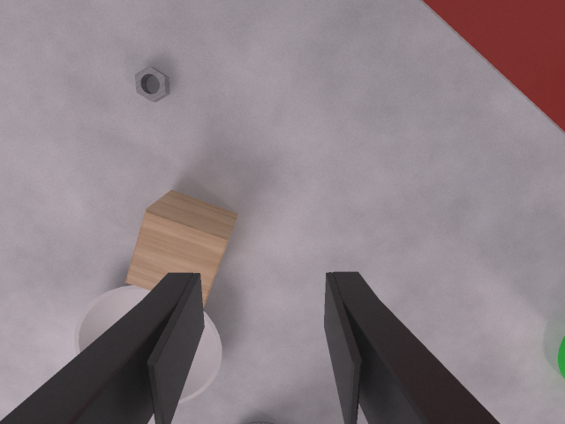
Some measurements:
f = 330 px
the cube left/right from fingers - Left by 46 millimetres.
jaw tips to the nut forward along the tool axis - 100 millimetres.
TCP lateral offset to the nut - Left by 71 millimetres.
